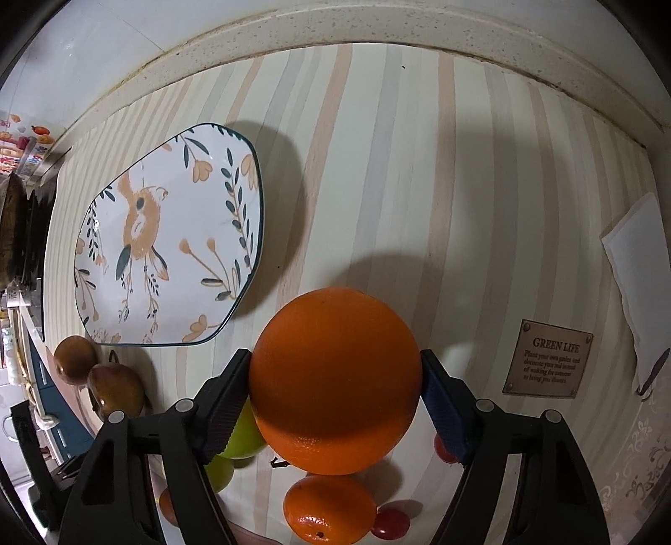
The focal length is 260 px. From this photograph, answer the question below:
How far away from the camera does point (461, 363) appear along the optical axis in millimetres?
136

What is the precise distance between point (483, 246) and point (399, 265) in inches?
2.09

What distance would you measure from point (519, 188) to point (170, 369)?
29.8 centimetres

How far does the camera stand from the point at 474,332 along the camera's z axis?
13.4 cm

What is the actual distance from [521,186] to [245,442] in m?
0.232

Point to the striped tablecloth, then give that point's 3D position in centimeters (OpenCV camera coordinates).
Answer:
(419,168), at (5.2, -7.1, 14.1)

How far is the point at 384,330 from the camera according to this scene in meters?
0.091

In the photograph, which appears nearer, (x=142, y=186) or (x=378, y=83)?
(x=378, y=83)

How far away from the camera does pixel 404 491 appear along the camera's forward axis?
0.140m

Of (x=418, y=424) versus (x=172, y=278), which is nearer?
(x=418, y=424)

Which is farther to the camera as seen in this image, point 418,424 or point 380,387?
point 418,424

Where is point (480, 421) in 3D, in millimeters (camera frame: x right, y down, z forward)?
(45, 42, 62)

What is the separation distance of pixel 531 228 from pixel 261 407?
17.7 cm

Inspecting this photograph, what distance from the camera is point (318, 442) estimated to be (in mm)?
81

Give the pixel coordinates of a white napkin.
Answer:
[642,268]

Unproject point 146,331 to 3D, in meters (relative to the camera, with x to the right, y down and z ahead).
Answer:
(-0.147, 0.037, 0.163)

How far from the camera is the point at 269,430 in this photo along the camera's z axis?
0.286 feet

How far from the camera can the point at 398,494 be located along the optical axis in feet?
0.462

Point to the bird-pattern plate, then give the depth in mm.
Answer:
(167, 238), 174 mm

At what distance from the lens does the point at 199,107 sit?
181mm
